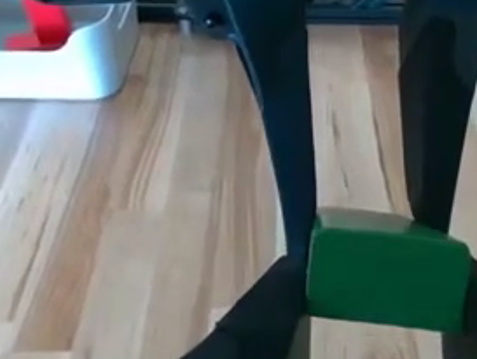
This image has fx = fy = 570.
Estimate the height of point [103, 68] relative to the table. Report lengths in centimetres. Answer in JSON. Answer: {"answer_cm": 3.3}
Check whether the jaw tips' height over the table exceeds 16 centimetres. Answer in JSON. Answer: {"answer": true}
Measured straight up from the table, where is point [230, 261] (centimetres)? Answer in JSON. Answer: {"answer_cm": 0.0}
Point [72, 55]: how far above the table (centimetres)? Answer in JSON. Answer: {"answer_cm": 5.4}
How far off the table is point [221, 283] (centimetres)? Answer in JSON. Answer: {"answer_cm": 0.0}
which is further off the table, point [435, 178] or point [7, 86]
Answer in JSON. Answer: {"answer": "point [435, 178]"}
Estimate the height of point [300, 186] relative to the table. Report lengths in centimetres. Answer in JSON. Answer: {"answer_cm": 26.2}
